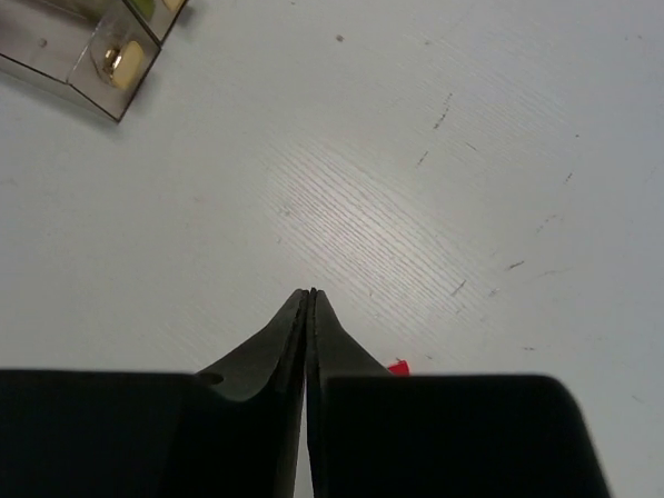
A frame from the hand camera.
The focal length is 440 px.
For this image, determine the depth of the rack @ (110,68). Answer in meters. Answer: Around 0.337 m
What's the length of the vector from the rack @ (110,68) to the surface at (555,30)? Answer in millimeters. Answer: Around 355 mm
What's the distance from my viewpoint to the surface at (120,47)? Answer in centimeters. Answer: Around 33.9 cm
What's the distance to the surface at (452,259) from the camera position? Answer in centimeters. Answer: Around 32.6 cm
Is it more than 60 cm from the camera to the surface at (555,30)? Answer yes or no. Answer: No
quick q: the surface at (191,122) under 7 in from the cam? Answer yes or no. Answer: No
